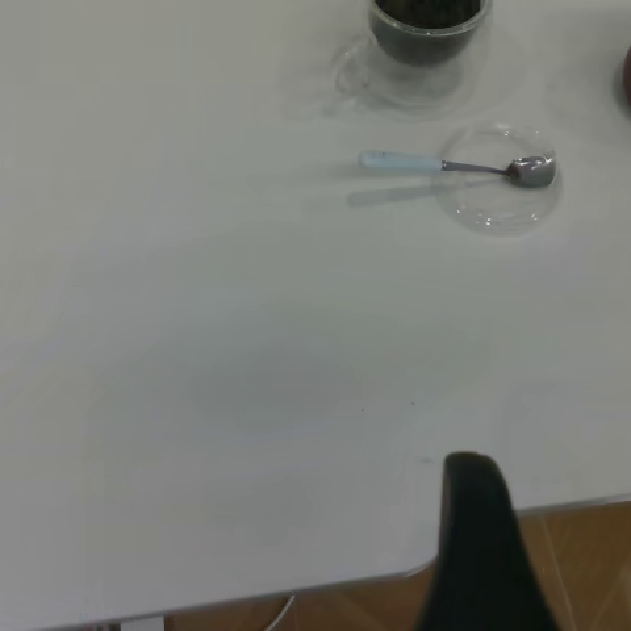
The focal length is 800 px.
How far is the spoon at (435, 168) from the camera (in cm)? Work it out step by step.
Real size ≈ 13.2 cm
Edge pixels: (361, 166), (554, 172)
Size in pixels = √((554 − 361)² + (172 − 166)²) = 193 px
Depth = focal length × real size ÷ size in pixels = 800 × 13.2 ÷ 193 = 54.7 cm
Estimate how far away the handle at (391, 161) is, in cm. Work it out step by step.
Real size ≈ 5.7 cm
Edge pixels: (359, 159), (441, 165)
Size in pixels = √((441 − 359)² + (165 − 159)²) = 82 px
Depth = focal length × real size ÷ size in pixels = 800 × 5.7 ÷ 82 = 55.6 cm
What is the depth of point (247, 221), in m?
0.536
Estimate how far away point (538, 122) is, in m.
0.580
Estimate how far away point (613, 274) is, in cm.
53.0
